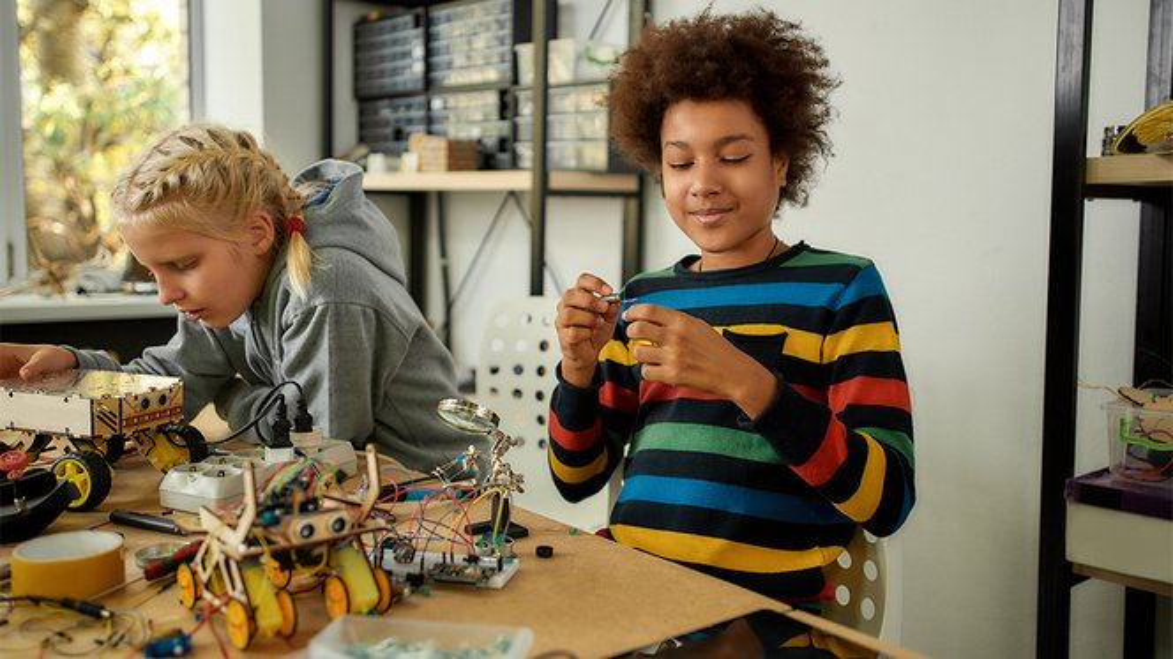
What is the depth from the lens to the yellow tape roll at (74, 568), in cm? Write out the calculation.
Edge pixels: (9, 565), (125, 565)
Real size across the view ≈ 8.9 cm
Size in pixels = 125 - 9 = 116 px
Focal length ≈ 1060 px
Distance from the camera = focal length · real size / size in pixels = 1060 · 8.9 / 116 = 81.3 cm
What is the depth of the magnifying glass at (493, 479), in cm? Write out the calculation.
Edge pixels: (470, 399), (507, 539)
Real size across the view ≈ 13.3 cm
Size in pixels = √((507 - 470)² + (539 - 399)²) = 145 px
Distance from the camera = focal length · real size / size in pixels = 1060 · 13.3 / 145 = 97.2 cm
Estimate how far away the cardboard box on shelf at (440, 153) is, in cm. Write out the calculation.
Edge pixels: (409, 153), (481, 153)
Real size across the view ≈ 19.4 cm
Size in pixels = 481 - 409 = 72 px
Distance from the camera = focal length · real size / size in pixels = 1060 · 19.4 / 72 = 285.6 cm
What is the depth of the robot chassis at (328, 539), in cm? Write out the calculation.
Edge pixels: (176, 572), (522, 485)
Real size across the view ≈ 25.0 cm
Size in pixels = √((522 - 176)² + (572 - 485)²) = 357 px
Distance from the camera = focal length · real size / size in pixels = 1060 · 25.0 / 357 = 74.2 cm
